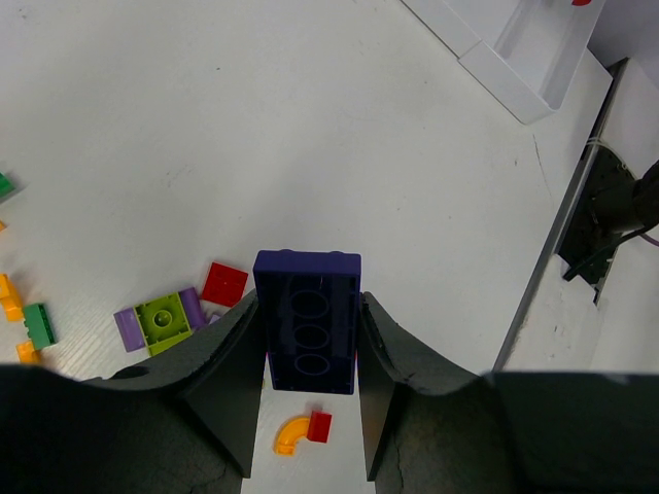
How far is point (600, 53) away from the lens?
0.645 metres

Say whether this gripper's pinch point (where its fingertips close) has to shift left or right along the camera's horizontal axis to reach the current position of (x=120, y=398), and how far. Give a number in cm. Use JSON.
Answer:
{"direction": "left", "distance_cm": 1.7}

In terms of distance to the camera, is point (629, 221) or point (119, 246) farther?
point (629, 221)

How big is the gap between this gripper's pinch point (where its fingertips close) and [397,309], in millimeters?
277

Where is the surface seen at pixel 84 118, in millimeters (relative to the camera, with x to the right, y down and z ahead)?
(-196, -106, 322)

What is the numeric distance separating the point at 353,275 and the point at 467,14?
526mm

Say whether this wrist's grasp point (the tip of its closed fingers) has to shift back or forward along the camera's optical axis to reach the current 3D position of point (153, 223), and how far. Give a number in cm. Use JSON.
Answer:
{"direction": "forward", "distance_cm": 18.2}

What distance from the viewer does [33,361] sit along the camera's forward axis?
0.906ft

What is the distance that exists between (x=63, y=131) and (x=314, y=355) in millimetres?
302

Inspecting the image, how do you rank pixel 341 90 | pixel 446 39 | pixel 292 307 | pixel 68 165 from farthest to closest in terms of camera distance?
pixel 446 39
pixel 341 90
pixel 68 165
pixel 292 307

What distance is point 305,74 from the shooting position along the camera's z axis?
0.407 meters

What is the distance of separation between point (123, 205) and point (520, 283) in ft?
1.431

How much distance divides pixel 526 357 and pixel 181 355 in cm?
47.4

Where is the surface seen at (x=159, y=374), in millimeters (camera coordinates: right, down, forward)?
(-31, 23, 73)

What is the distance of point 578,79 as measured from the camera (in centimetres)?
58.7

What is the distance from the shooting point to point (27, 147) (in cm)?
30.4

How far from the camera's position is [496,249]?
1.563 feet

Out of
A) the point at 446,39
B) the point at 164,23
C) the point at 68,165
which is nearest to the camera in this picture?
the point at 68,165

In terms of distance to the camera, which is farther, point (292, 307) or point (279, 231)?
point (279, 231)

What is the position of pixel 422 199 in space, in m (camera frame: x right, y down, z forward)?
(0.104, -0.056, 0.444)

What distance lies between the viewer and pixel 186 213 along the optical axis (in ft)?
1.126

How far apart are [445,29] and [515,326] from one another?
1.180 ft

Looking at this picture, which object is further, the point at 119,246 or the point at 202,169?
the point at 202,169

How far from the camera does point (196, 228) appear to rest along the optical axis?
1.131 ft

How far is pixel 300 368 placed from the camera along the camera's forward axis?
0.139 metres

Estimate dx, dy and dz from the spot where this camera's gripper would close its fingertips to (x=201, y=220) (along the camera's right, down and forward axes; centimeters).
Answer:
(-10.3, -4.3, 19.8)

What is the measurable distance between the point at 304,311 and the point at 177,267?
24.1cm
